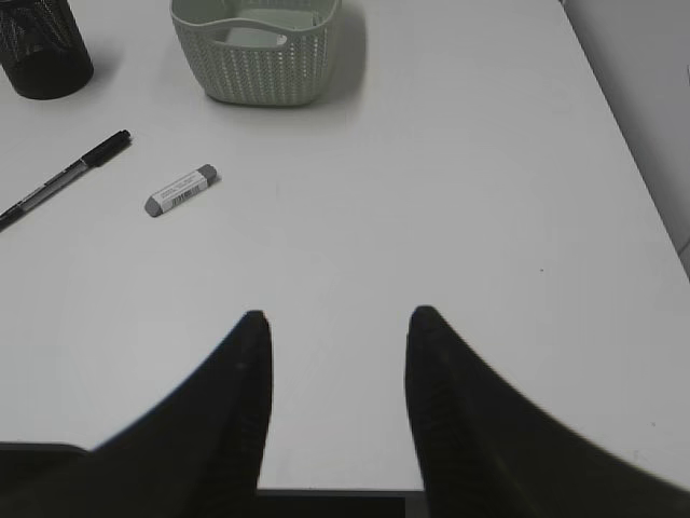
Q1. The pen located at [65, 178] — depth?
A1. Roughly 44.3 cm

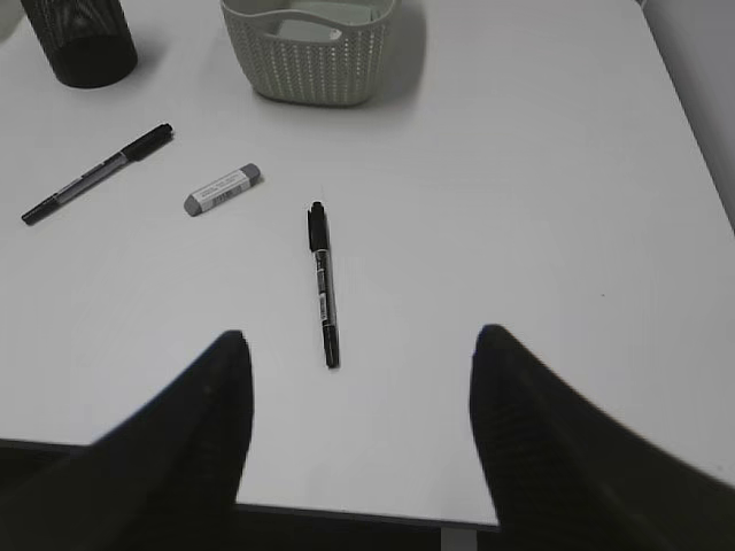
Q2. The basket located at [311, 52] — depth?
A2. Roughly 46.9 cm

